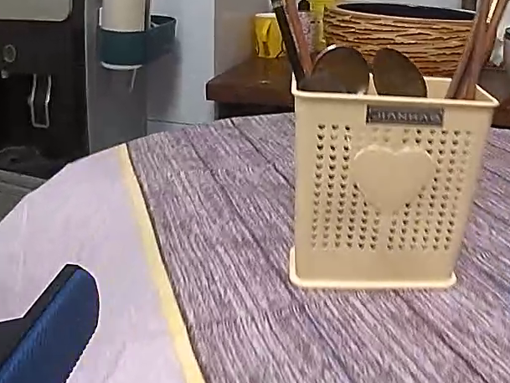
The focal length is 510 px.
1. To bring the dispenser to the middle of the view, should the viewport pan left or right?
left
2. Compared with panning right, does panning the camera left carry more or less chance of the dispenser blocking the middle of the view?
more
